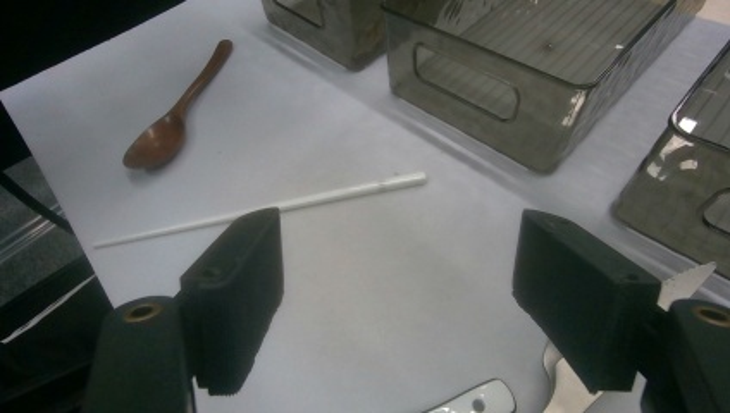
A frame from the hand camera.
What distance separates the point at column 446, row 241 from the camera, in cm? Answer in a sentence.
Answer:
The point at column 446, row 241 sits about 24.0 cm away.
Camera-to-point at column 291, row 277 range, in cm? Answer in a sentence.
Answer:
I'd estimate 24.0 cm.
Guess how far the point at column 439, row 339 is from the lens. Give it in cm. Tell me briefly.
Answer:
About 20.7 cm from the camera.
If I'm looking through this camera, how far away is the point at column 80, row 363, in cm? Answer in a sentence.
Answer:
That's 28.2 cm.
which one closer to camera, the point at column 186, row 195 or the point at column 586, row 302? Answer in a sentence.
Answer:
The point at column 586, row 302 is in front.
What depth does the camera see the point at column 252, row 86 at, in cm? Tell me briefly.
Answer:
35.3 cm, roughly.
